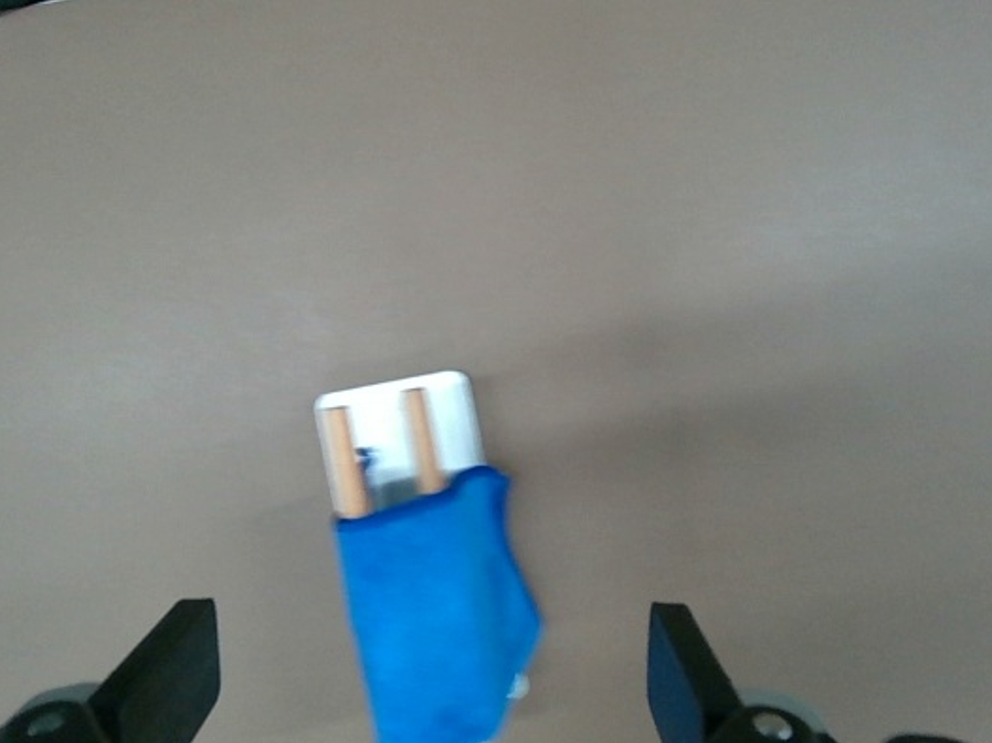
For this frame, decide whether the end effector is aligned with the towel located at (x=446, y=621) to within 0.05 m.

No

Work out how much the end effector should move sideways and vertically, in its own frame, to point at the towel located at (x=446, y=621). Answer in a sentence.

You'd move 0.009 m left and 0.100 m down.

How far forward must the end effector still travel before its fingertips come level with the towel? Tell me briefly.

0.237 m in the pointing direction.

